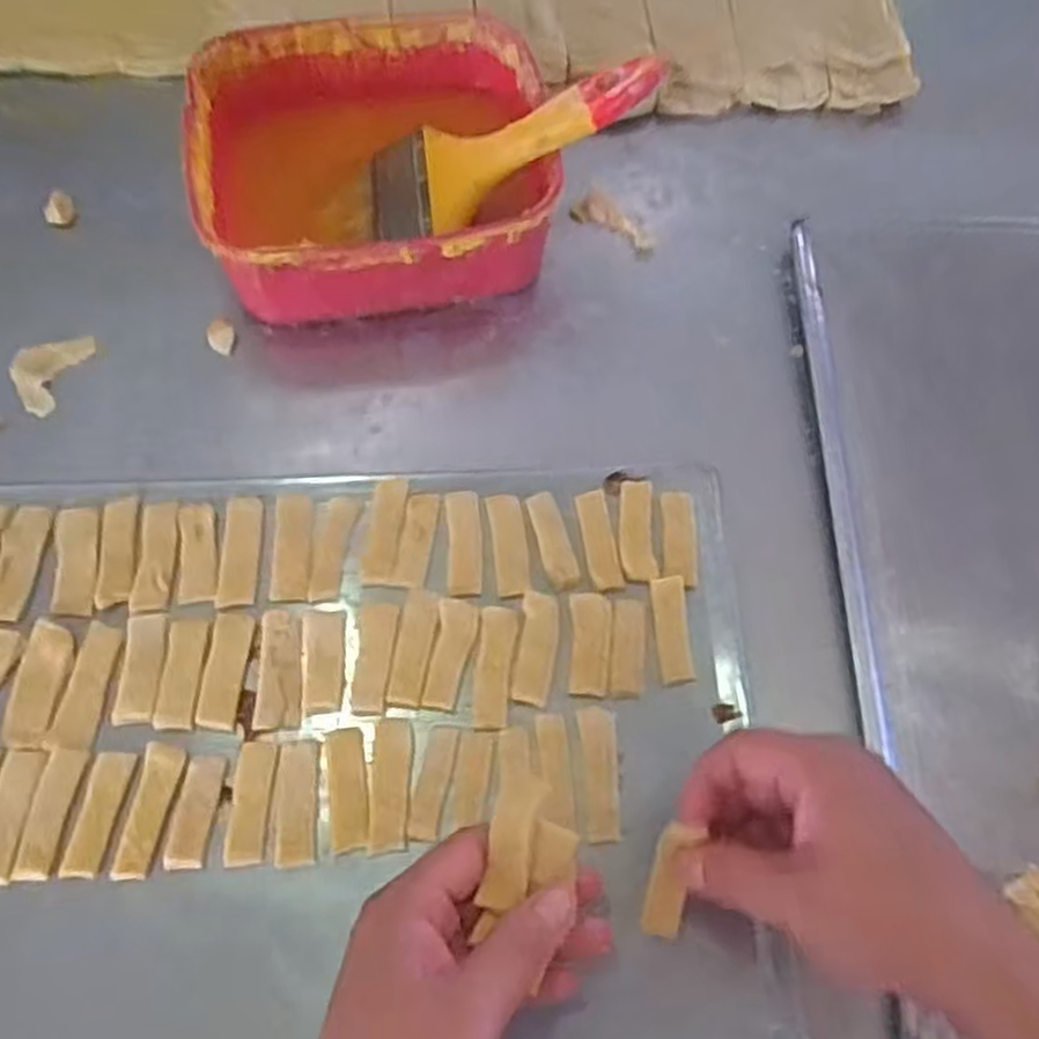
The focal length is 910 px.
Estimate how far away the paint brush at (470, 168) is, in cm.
49.2
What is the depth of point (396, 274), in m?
0.496
